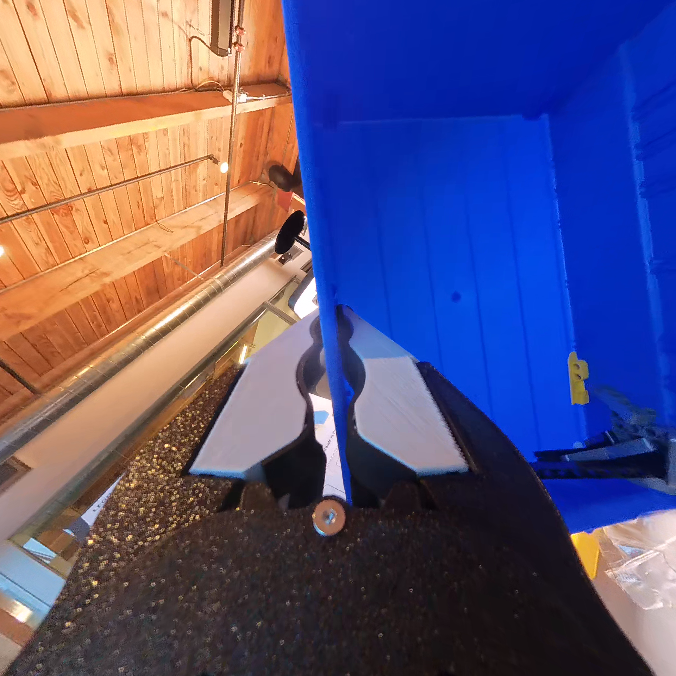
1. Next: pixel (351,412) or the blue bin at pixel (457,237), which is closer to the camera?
pixel (351,412)
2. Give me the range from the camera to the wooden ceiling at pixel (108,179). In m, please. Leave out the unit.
2.431
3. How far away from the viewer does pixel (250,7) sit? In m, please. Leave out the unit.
2.713
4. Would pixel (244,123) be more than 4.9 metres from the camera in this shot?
No.
